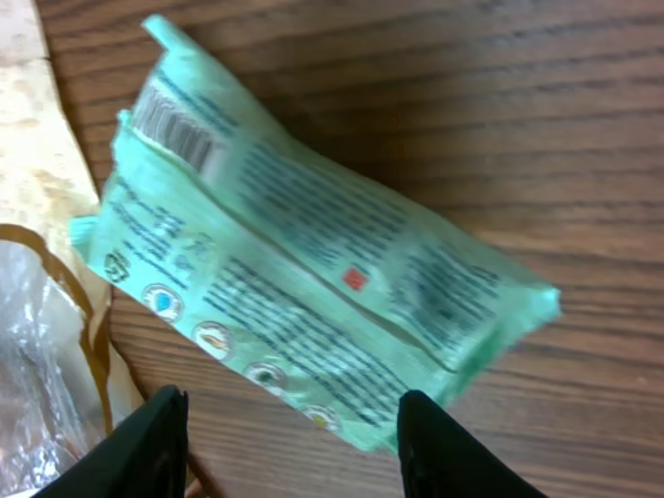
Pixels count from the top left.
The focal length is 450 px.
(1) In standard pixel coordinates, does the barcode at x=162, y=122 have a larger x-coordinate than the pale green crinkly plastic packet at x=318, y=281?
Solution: no
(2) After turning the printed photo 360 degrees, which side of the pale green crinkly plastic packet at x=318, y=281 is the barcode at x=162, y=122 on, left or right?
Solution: left
